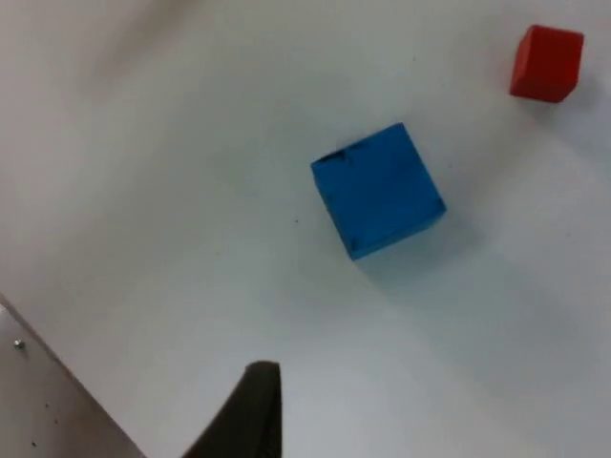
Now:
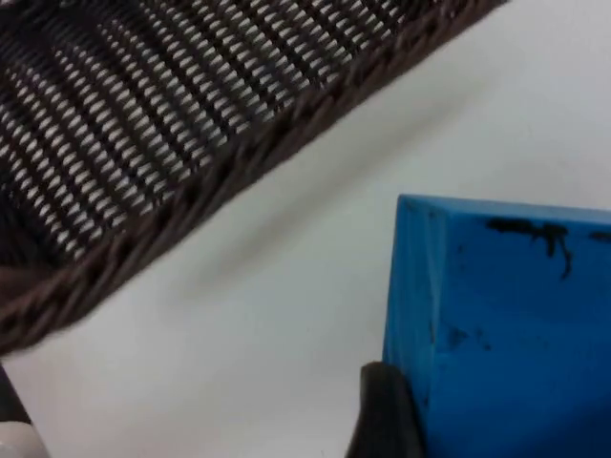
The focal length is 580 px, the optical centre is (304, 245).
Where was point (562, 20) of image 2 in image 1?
out of view
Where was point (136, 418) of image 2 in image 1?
[70, 216]
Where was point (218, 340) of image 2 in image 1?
[151, 112]
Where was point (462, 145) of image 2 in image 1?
out of view
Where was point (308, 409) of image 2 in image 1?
[274, 175]
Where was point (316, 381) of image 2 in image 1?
[278, 141]
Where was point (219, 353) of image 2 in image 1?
[155, 128]
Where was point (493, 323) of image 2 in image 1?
moved
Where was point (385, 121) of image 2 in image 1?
out of view
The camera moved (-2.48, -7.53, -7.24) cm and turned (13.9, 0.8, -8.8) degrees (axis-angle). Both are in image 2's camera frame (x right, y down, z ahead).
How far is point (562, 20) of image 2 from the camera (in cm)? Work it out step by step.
Match in image 1: out of view, so can't triangulate
Depth by eye ≈ 51.4 cm
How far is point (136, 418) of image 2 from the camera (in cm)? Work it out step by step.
Match in image 1: (70, 216)
Lens distortion: small
With the camera's turn undone = (70, 216) rotated by (-13.9, -0.8, 8.8) degrees = (55, 321)
Disparity in y = 321 − 418 = -97 px
Pixels from centre = 321 − 245 = 76 px
Depth = (focal length × move down − pixels from centre × move ahead) ÷ disparity = (580 × (-7.53) − 76 × (-7.24)) ÷ (-97) = (-4367.4 − (-550.24)) ÷ (-97) = -3817.16 ÷ (-97) = 39.4 cm
